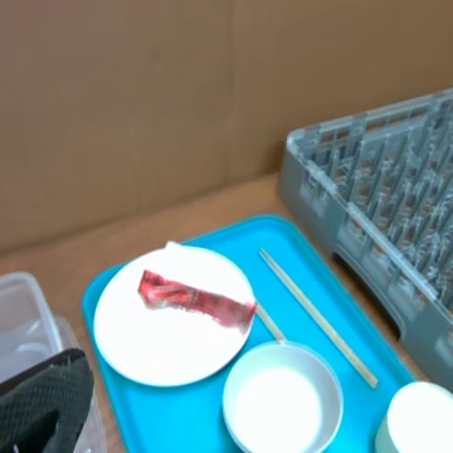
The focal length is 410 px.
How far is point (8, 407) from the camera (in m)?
0.068
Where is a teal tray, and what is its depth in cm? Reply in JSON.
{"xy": [167, 417], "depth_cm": 43.0}
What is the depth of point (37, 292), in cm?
39.8
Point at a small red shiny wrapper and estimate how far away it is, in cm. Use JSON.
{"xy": [165, 293], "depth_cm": 46.4}
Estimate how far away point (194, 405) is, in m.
0.441
